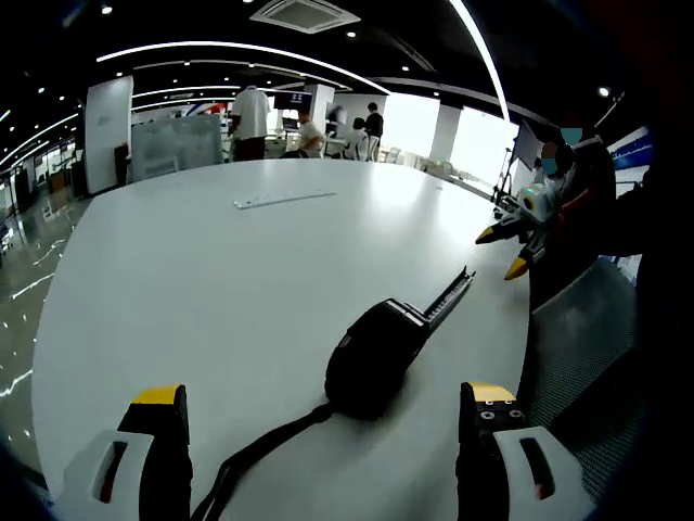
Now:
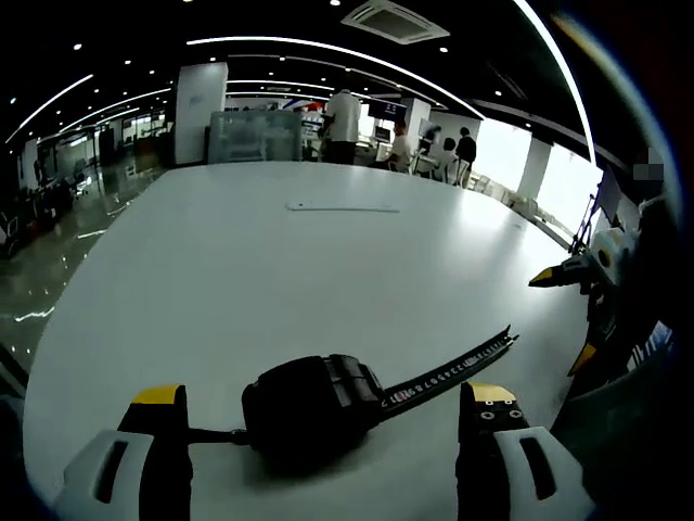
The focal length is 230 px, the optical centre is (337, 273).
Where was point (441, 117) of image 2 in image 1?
[345, 98]
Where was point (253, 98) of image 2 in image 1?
[157, 109]
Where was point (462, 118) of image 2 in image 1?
[367, 97]
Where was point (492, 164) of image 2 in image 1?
[401, 135]
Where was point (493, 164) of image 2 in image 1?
[402, 135]
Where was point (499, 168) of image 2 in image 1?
[408, 138]
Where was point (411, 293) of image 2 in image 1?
[380, 259]
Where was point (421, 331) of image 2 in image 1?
[402, 286]
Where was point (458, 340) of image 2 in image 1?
[431, 286]
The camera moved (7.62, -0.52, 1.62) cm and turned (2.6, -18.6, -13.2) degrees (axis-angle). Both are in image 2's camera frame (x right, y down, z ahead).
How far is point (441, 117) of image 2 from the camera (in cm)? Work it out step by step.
In image 1: (345, 98)
Lens distortion: too large to triangulate
Depth by eye ≈ 530.0 cm
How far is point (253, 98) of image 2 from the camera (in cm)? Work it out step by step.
In image 1: (157, 109)
Lens distortion: too large to triangulate
Depth by eye ≈ 471.6 cm
